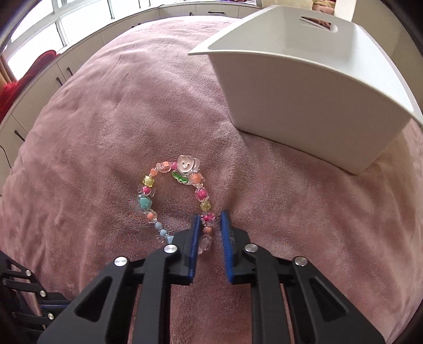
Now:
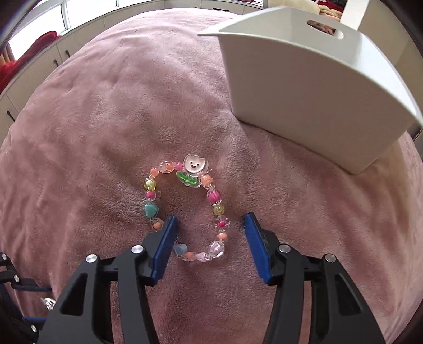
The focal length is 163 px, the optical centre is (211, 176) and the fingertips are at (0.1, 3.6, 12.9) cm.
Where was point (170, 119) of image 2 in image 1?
[173, 136]
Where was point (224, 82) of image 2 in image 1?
[222, 94]
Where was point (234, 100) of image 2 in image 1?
[231, 112]
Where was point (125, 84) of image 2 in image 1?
[128, 103]
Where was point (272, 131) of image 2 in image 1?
[272, 139]
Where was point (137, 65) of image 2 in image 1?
[138, 83]
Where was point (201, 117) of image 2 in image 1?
[202, 131]
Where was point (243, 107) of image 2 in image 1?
[241, 119]
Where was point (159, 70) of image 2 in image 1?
[159, 87]
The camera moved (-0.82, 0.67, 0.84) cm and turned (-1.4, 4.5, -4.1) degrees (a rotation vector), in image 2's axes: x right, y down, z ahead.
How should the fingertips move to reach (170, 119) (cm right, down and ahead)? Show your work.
Match in image 1: (173, 136)
Lens distortion: small
With the camera's turn undone = (173, 136) rotated by (1.4, -4.5, 4.1) degrees = (162, 128)
Disparity in y = 128 − 119 = 9 px, too small to triangulate
Estimated depth ≈ 13.6 cm
Right of the camera ≈ -3.6 cm
Down from the camera ≈ -5.0 cm
From the fingertips = (right, down, depth) − fingertips = (-3.6, -5.0, 13.6) − (0.1, 3.6, 12.9) = (-3.7, -8.6, 0.7) cm
Would the fingertips close on that exact spot? no
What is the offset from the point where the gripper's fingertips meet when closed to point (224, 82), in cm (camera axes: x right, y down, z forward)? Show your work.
Match in image 1: (222, 94)
Lens distortion: too large to triangulate
Estimated depth ≈ 16.7 cm
Right of the camera ≈ 1.5 cm
Down from the camera ≈ -10.9 cm
From the fingertips = (right, down, depth) − fingertips = (1.5, -10.9, 16.7) − (0.1, 3.6, 12.9) = (1.4, -14.5, 3.8) cm
Would the fingertips close on that exact spot? no
